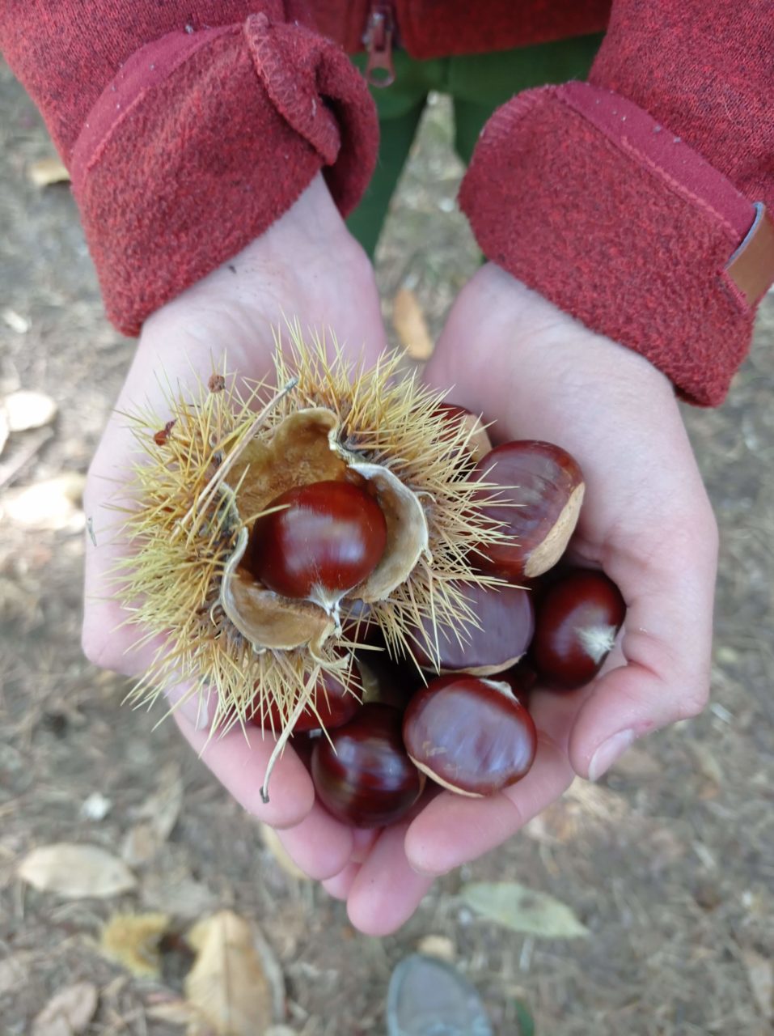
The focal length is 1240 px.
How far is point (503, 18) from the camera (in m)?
0.361
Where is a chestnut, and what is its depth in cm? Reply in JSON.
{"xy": [530, 506], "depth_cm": 30.4}
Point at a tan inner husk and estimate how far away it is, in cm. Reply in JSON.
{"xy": [301, 467], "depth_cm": 30.4}
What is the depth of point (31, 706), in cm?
45.0
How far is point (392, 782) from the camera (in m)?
0.310
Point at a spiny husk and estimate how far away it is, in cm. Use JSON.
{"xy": [218, 511], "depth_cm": 27.8}
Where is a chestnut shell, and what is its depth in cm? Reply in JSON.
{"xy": [470, 735], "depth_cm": 29.7}
